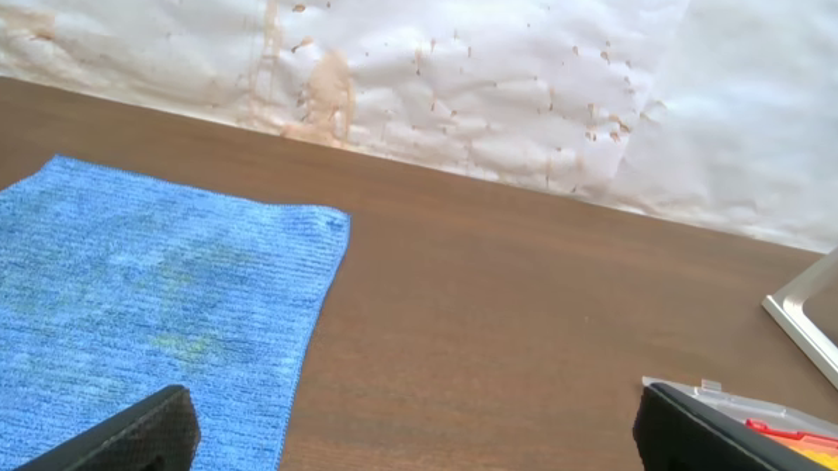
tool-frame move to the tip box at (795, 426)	Right: 11.0 inches / down: 7.8 inches / forward: 7.5 inches.
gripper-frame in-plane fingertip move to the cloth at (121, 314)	Left: 7.9 inches / down: 4.0 inches.
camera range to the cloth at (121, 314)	11.9 inches.
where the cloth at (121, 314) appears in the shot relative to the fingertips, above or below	Above.
